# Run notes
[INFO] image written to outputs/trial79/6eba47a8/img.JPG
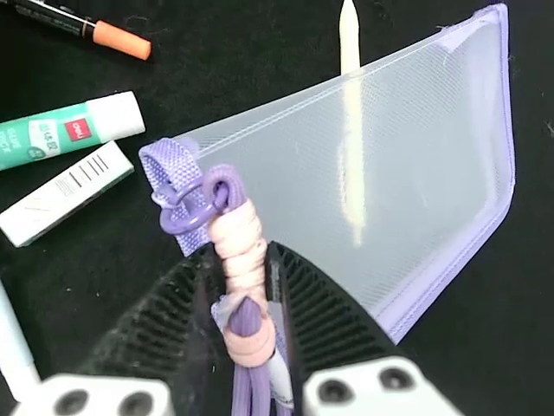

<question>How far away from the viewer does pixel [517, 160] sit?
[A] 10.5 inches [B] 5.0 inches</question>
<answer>A</answer>
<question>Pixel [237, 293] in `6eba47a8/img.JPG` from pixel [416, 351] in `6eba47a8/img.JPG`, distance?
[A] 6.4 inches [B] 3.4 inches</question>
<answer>A</answer>
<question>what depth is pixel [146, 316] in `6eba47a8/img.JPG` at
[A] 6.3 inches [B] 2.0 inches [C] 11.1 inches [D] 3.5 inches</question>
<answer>D</answer>
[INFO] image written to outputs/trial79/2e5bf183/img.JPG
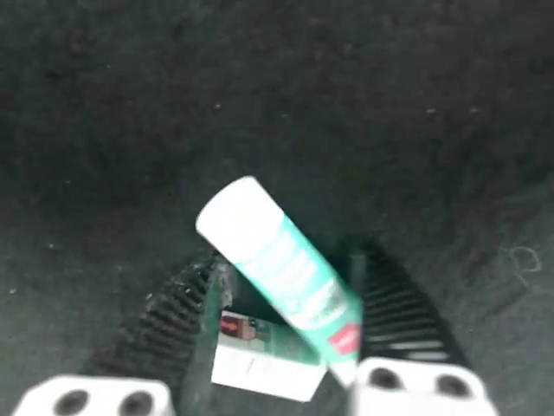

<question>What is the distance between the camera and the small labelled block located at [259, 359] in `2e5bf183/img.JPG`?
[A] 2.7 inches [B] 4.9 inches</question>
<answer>B</answer>
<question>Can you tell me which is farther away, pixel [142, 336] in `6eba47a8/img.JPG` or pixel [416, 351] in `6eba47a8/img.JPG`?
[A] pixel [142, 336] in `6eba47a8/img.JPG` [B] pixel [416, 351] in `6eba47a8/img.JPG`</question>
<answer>B</answer>
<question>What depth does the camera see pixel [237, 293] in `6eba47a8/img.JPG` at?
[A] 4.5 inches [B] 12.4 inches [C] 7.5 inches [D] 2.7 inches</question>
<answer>A</answer>
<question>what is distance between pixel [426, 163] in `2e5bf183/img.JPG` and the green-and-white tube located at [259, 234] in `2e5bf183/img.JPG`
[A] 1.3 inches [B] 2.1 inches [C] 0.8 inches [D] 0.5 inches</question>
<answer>B</answer>
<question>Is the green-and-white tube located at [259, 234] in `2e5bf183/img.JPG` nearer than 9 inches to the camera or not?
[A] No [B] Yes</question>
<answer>B</answer>
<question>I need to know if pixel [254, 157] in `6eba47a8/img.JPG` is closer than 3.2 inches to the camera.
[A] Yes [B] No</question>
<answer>B</answer>
